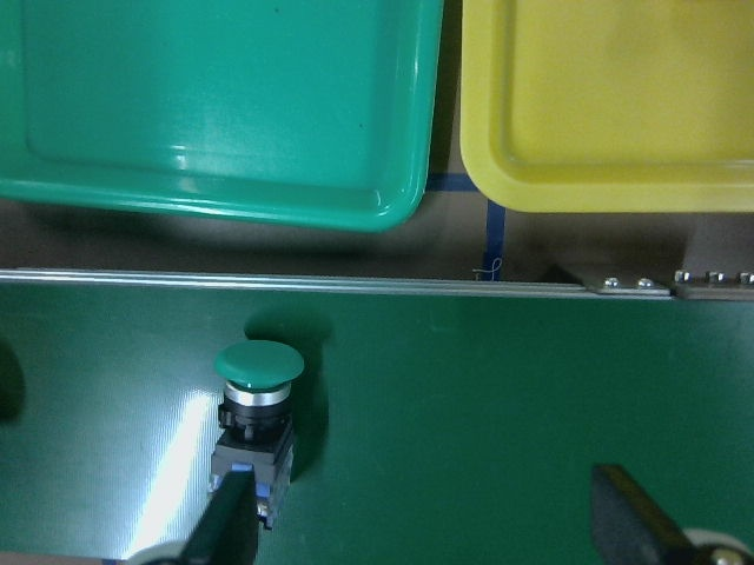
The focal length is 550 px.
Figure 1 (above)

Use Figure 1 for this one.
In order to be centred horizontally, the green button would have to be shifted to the right.
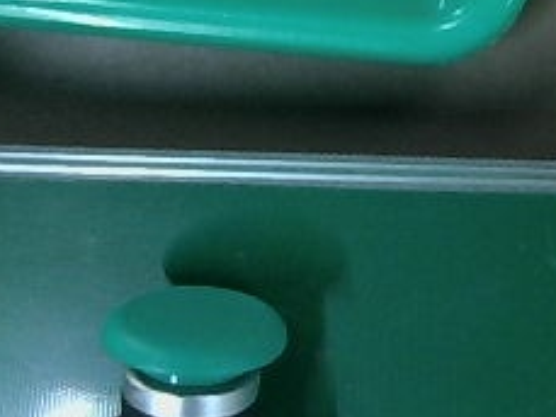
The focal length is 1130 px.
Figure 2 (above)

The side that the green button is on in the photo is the left.
